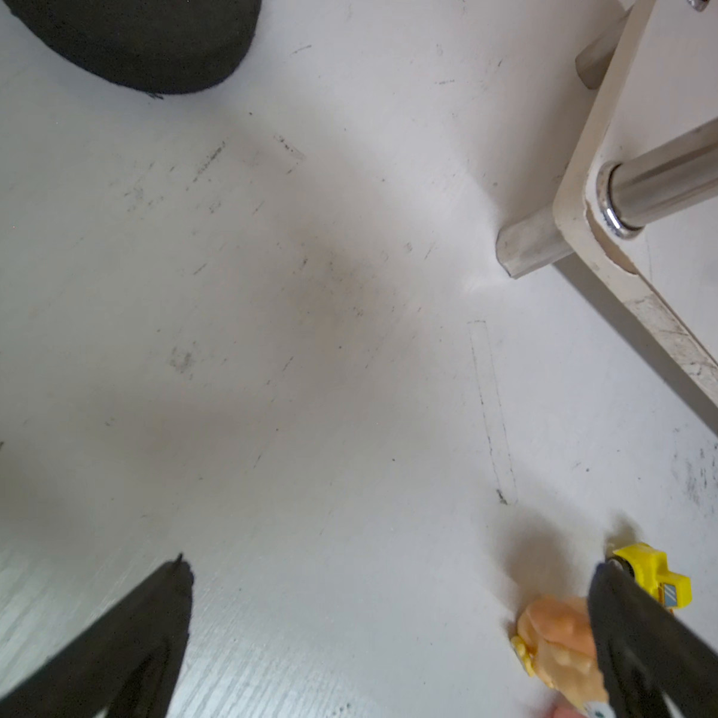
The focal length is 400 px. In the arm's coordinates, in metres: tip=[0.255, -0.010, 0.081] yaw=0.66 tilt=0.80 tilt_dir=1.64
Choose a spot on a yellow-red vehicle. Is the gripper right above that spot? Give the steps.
Yellow-red vehicle: at (645, 562)
Spot straight below the gripper: (299, 524)
Error right in the picture ≈ 0.187 m
Error up in the picture ≈ -0.033 m
Picture right, in the arm's axes = (cos(yaw), sin(yaw)) = (cos(0.66), sin(0.66)) = (0.790, 0.613)
Picture up, in the arm's axes = (-sin(yaw), cos(yaw)) = (-0.613, 0.790)
Move = error right × picture right + error up × picture up = 0.187 × (0.790, 0.613) + (-0.033) × (-0.613, 0.790) = (0.168, 0.089) m
New position = tip + move = (0.255, -0.010) + (0.168, 0.089) = (0.423, 0.079) m
Distance to move = √(0.168² + 0.089²) = 0.190 m
Lined up (within 0.02 m)? 0.190 ≥ 0.02, so no
